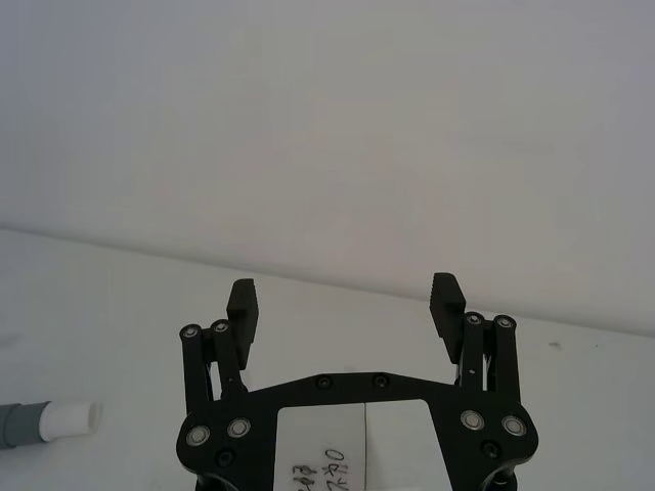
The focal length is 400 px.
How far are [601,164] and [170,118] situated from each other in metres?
0.408

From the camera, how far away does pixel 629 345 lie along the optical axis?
41.6cm

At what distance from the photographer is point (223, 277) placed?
46.2cm

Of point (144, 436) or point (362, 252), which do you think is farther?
point (362, 252)

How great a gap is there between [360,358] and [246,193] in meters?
0.208

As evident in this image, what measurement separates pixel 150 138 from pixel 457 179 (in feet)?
1.035

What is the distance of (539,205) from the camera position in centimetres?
38.9

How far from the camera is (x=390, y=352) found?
0.387 metres

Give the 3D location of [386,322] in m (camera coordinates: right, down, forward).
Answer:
(0.059, 0.081, 0.421)

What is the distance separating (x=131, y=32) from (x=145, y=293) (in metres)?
0.254

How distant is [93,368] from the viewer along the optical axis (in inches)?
13.49

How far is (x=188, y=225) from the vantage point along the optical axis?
47.0cm

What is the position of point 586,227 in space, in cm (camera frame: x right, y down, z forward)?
(25.4, -1.8, 39.4)

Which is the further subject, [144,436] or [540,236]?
[540,236]

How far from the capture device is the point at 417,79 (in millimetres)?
342

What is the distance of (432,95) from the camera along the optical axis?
1.140 ft

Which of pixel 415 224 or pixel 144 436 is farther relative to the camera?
pixel 415 224

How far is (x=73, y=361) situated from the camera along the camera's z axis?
0.348 m

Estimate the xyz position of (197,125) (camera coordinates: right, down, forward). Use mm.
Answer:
(-131, -119, 397)

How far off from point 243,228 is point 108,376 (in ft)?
0.652

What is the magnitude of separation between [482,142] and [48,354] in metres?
0.432
